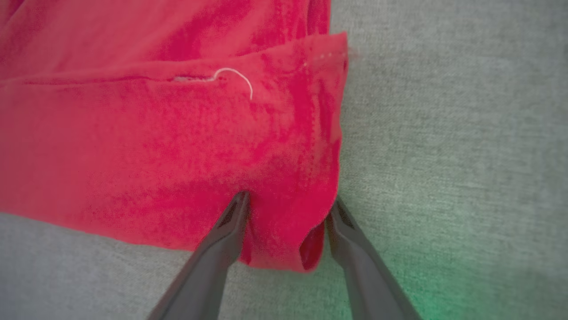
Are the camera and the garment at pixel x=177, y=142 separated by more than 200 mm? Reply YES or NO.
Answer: NO
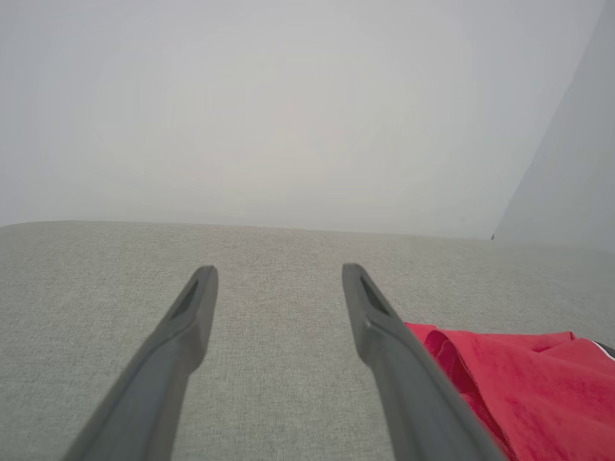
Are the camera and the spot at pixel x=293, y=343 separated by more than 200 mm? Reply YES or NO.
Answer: YES
